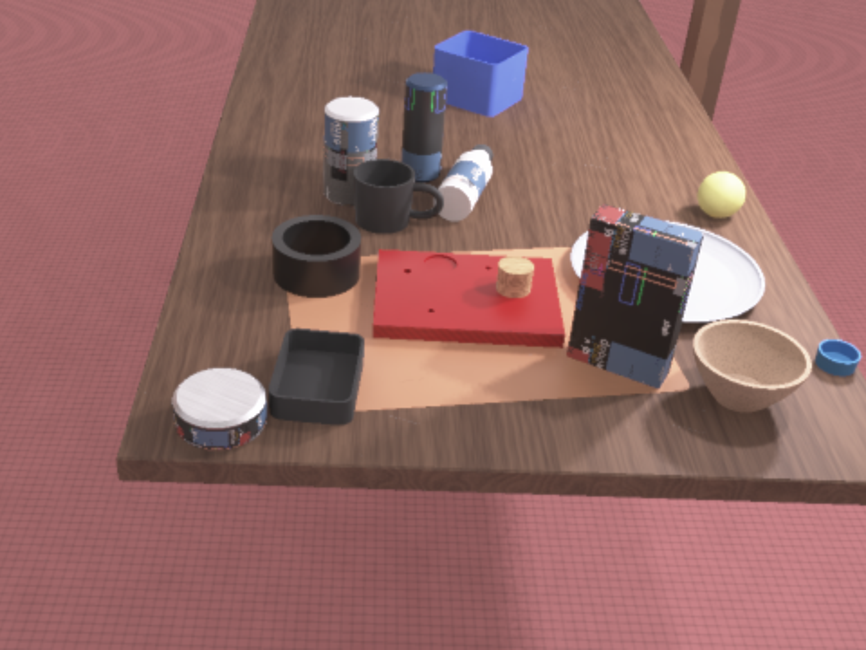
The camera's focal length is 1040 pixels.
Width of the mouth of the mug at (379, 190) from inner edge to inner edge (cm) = 6.8
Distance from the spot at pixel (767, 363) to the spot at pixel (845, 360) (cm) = 10.7
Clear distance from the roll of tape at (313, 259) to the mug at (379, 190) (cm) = 6.1
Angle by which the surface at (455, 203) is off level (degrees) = 90
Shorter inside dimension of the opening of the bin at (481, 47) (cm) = 9.4
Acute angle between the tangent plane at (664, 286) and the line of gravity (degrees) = 0
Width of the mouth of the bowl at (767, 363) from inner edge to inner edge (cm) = 10.0
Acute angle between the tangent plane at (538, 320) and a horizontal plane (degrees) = 0
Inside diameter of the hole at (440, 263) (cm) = 3.8
